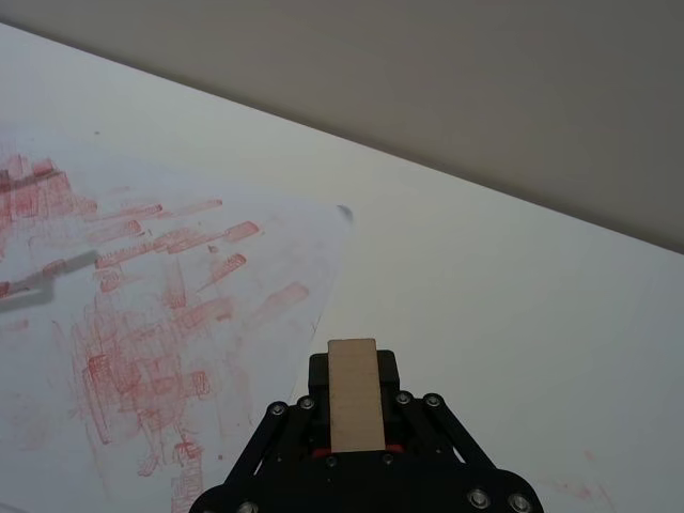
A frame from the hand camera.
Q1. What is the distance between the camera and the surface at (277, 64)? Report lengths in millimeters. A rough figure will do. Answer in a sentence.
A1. The surface at (277, 64) has a depth from the camera of 315 millimeters.

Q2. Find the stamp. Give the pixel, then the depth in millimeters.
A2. (354, 393), 147 millimeters

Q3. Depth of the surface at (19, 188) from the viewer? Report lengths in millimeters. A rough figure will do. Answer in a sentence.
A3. Along the camera's viewing axis, the surface at (19, 188) is 272 millimeters out.

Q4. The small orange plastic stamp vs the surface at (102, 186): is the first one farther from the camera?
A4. I'd need a view that shows the small orange plastic stamp, and this one doesn't.

